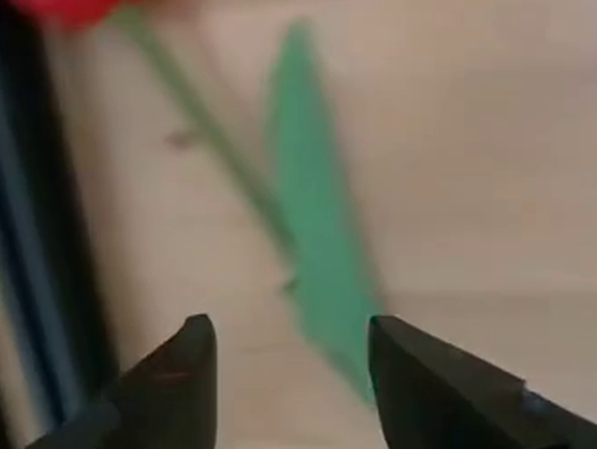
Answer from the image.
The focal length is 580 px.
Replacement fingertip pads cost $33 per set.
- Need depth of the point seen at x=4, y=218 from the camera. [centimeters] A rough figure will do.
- 17 cm
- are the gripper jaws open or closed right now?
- open
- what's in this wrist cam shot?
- A blurry close-up of a light wood-toned surface with a long pointed green object, a thin green stem with something red at its top, a dark object along the left side, and two dark gripper fingers at the bottom.
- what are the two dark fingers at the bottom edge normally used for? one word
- gripping
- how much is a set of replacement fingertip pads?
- $33 per set
